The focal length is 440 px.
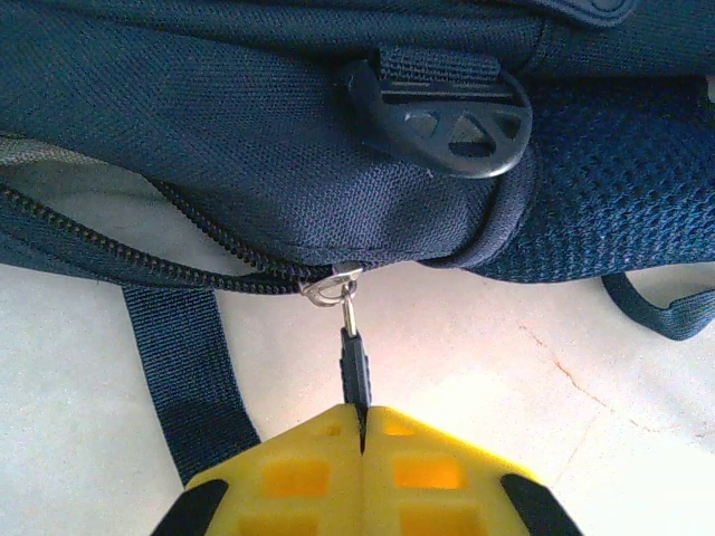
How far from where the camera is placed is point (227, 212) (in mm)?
84

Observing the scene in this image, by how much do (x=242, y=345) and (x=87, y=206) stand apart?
0.06 m

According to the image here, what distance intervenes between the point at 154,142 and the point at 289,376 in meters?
0.09

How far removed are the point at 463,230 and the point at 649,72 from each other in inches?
2.35

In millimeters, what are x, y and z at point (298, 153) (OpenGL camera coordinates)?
(-11, 20, -78)

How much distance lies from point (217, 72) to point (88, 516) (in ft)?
0.40

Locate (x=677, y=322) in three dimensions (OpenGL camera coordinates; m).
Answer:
(0.144, -0.025, -0.196)

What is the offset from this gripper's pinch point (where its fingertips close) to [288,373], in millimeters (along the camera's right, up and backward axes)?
(-24, 0, -50)

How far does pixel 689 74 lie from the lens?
0.344ft

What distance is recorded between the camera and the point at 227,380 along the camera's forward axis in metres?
0.13

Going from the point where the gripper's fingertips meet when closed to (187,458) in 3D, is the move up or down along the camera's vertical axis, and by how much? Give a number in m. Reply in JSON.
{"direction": "down", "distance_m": 0.020}

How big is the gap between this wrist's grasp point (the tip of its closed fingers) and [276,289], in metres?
0.04

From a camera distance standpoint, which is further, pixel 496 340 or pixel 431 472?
pixel 496 340

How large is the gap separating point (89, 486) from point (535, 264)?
13.1cm

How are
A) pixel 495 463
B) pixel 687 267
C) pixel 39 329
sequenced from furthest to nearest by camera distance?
pixel 687 267 > pixel 39 329 > pixel 495 463

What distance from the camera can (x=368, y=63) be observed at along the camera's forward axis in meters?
0.08

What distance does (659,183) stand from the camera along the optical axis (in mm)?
94

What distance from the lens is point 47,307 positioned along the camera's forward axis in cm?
12.2

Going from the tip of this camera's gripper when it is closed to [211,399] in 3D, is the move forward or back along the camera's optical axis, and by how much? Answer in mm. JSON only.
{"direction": "forward", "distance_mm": 37}

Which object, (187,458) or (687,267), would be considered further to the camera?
(687,267)

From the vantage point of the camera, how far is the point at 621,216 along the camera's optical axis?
0.09 m

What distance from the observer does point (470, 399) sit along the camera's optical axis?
0.543 feet

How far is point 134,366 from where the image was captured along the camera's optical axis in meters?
0.13

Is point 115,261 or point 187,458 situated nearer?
point 115,261

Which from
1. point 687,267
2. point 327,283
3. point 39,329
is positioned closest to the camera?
point 327,283

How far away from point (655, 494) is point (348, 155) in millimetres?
211

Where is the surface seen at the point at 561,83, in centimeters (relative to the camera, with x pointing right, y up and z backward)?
(4.6, 4.1, -9.8)
